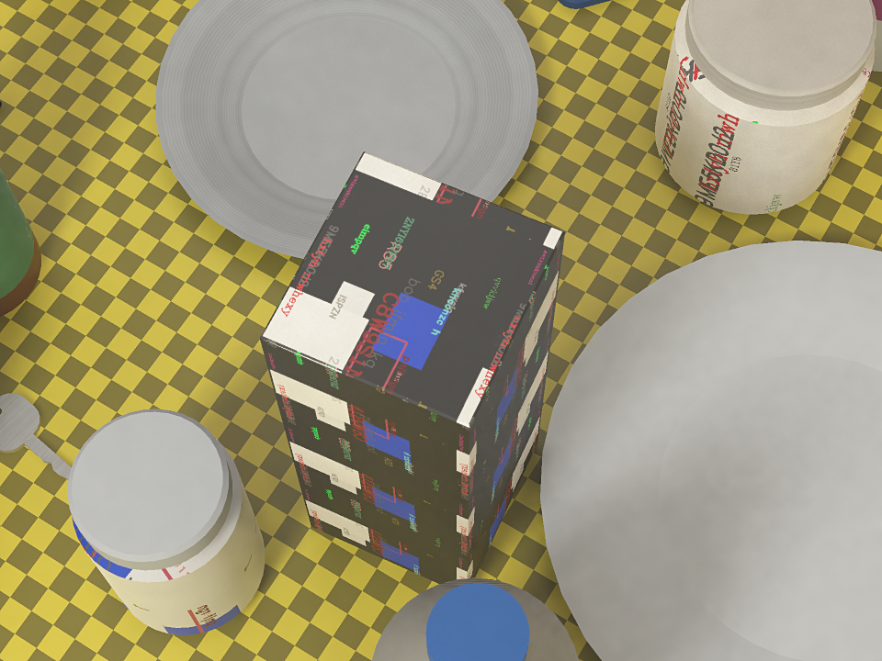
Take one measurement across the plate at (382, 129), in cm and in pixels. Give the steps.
True size ≈ 17.9 cm
Edges: (158, 129), (533, 129)
Apparent size = 533 - 158 = 375 px
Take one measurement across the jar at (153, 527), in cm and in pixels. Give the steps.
True size ≈ 6.3 cm
Edges: (86, 553), (245, 493)
Apparent size = √((245 - 86)² + (553 - 493)²) = 170 px
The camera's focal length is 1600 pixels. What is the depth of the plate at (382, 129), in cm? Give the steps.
Depth = focal length · true size / apparent size = 1600 · 17.9 / 375 = 76.4 cm
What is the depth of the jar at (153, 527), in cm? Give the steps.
Depth = focal length · true size / apparent size = 1600 · 6.3 / 170 = 59.3 cm
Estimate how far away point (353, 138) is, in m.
0.78
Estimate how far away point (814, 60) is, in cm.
67.2
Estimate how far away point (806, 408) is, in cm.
71.5
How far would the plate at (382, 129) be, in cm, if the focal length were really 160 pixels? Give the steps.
Depth = focal length · true size / apparent size = 160 · 17.9 / 375 = 7.6 cm
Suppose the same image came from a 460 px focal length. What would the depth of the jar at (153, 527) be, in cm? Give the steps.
Depth = focal length · true size / apparent size = 460 · 6.3 / 170 = 17.0 cm
